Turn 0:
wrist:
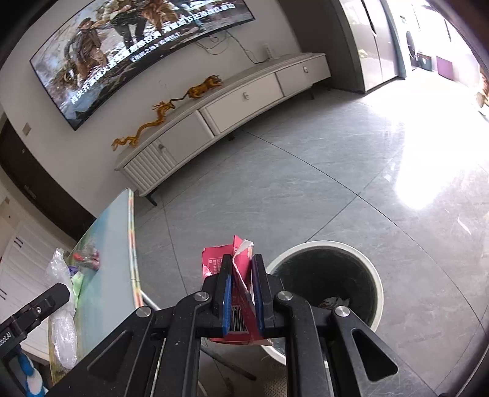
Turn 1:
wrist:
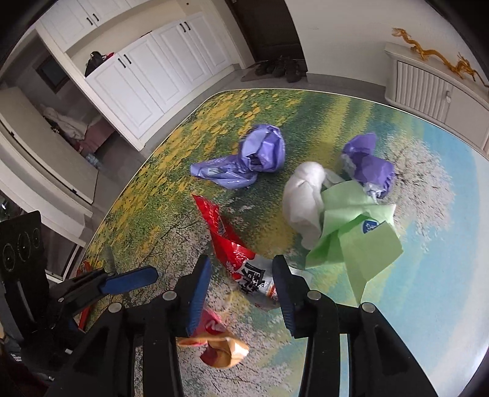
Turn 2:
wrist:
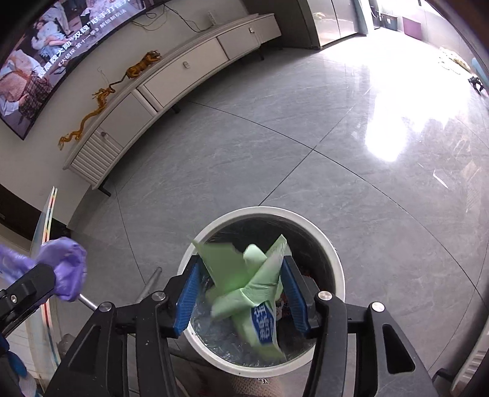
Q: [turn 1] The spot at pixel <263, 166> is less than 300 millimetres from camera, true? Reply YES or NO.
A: YES.
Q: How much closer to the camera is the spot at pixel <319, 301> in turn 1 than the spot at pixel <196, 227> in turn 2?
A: 576 millimetres.
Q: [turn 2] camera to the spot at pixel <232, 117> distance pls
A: Approx. 857 millimetres.
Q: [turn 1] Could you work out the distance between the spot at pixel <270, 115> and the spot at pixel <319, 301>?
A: Approx. 243 millimetres.
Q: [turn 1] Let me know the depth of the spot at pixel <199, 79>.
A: Approx. 1552 millimetres.
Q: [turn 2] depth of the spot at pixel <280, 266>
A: Approx. 118 millimetres.
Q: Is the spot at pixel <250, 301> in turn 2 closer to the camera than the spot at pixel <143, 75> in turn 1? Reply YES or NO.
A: YES.
